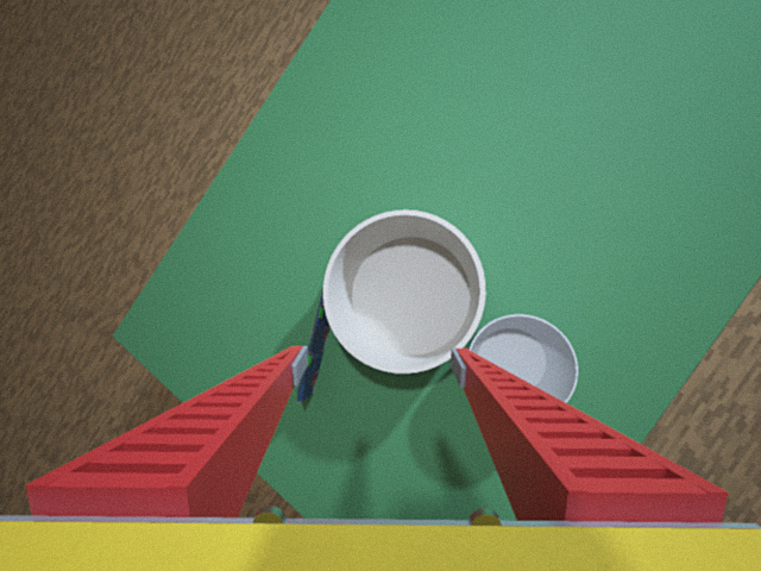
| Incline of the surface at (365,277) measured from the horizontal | 0 degrees |
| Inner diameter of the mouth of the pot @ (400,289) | 15.7 cm |
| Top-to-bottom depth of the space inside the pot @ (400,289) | 7.0 cm |
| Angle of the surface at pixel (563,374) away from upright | 11 degrees |
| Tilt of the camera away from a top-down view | 14 degrees |
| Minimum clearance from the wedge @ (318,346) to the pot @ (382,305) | 0.9 cm |
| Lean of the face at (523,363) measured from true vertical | 90 degrees |
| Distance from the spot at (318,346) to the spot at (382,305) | 9.3 cm |
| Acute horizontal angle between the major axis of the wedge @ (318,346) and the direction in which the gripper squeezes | 77 degrees |
